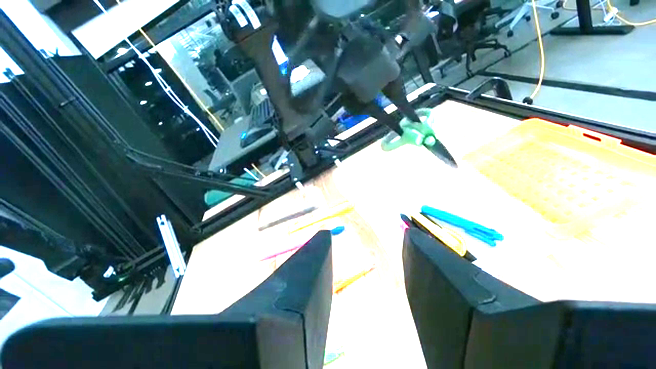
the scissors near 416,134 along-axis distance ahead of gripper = 28.4 centimeters
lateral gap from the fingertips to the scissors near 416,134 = 8.2 centimeters to the right
